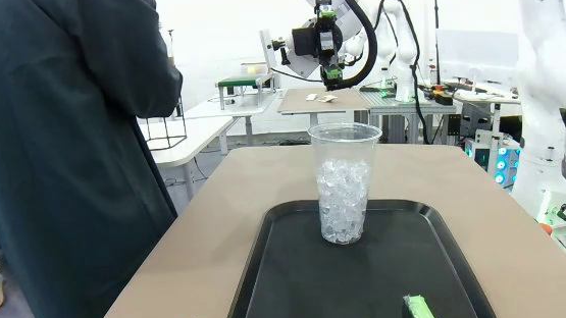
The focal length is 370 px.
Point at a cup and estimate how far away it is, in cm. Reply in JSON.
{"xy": [344, 146], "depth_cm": 41.7}
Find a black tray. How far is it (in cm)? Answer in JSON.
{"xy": [316, 306], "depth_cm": 38.2}
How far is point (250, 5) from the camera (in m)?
3.318
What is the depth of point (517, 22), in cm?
275.2
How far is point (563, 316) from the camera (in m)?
0.317
